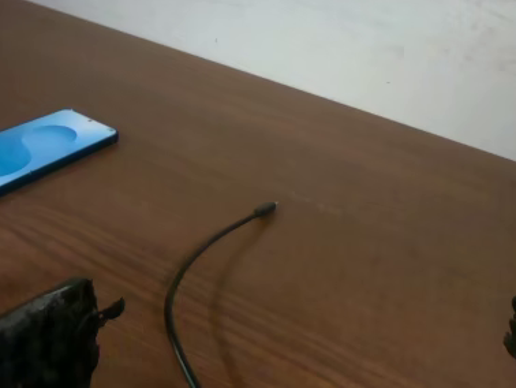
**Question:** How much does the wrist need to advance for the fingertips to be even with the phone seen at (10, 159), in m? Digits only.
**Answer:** 0.259

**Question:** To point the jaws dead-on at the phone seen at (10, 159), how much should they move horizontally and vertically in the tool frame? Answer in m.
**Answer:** left by 0.258 / down by 0.098

